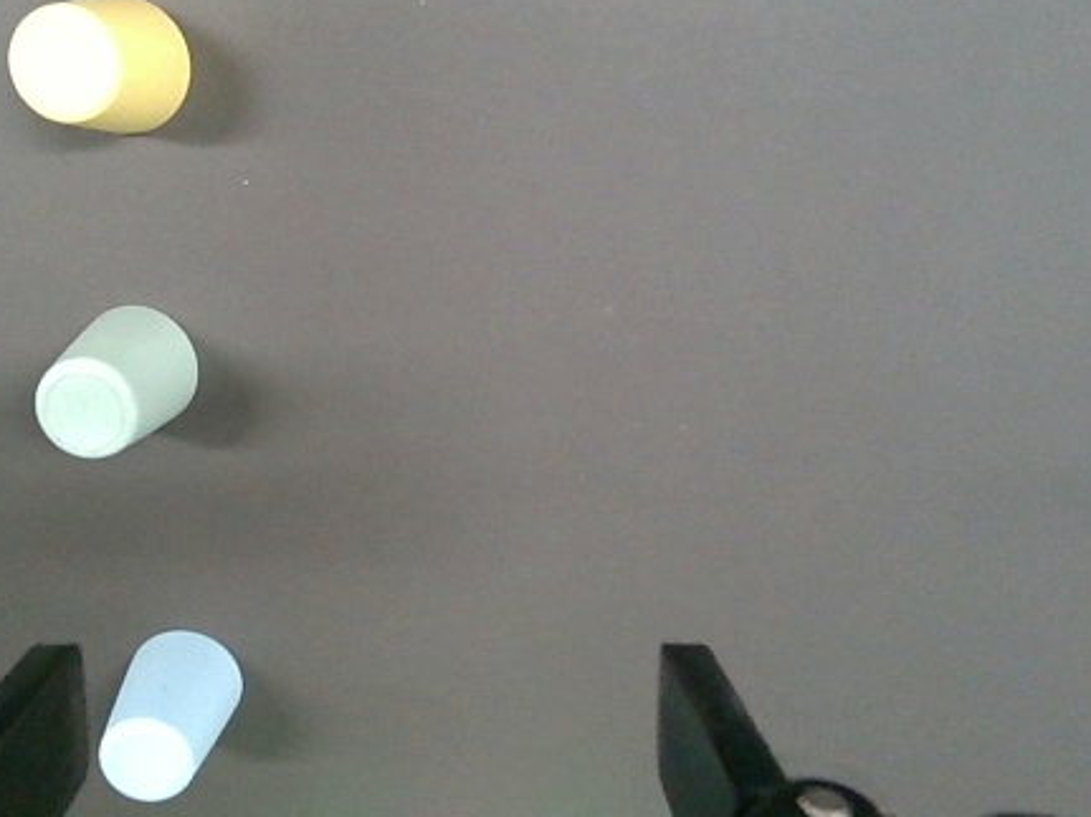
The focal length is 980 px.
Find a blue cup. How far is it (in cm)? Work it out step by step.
Location: (173, 717)
Endpoints: (127, 798), (207, 639)
Apparent size = √((207 − 127)² + (798 − 639)²) = 178 px
True size ≈ 10.5 cm
Depth = focal length × true size / apparent size = 980 × 10.5 / 178 = 57.8 cm
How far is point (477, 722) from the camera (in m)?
0.652
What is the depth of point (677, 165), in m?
0.550
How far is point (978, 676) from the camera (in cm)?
62.5
